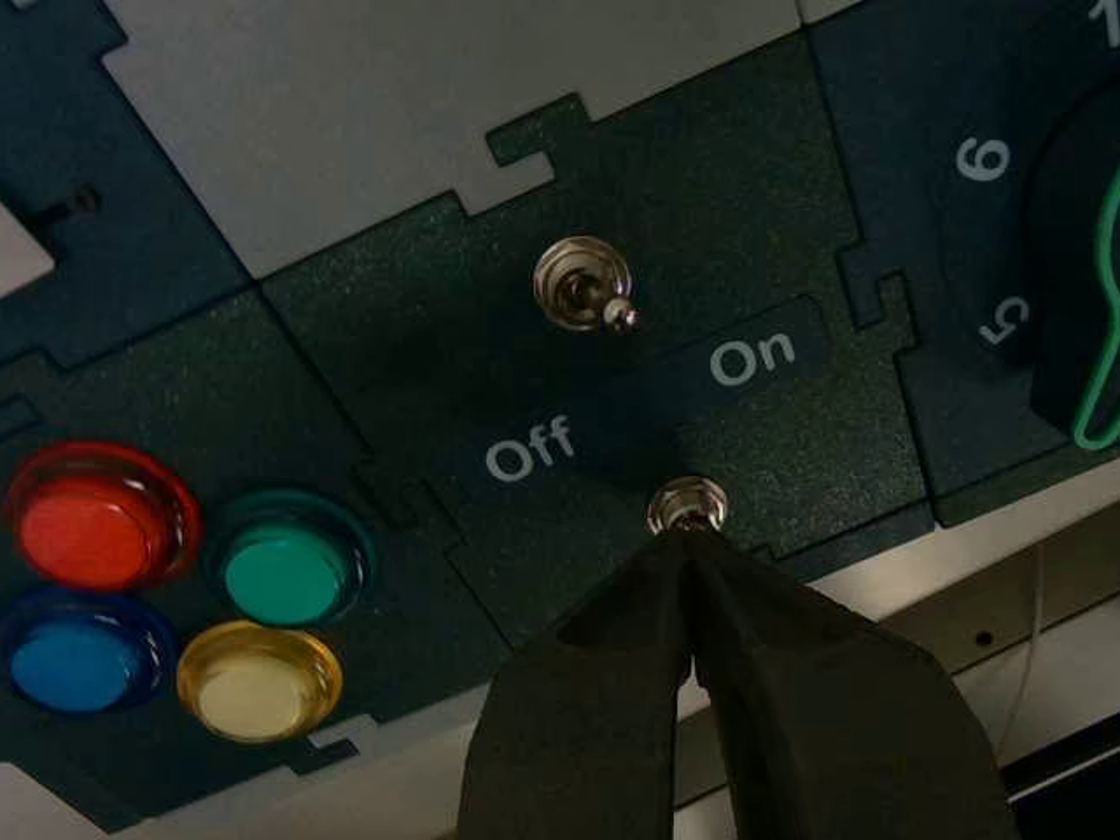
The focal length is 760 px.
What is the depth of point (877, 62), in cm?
12.4
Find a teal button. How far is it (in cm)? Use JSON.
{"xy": [287, 564], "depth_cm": 14.4}
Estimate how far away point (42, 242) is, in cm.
12.0
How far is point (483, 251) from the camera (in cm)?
13.0
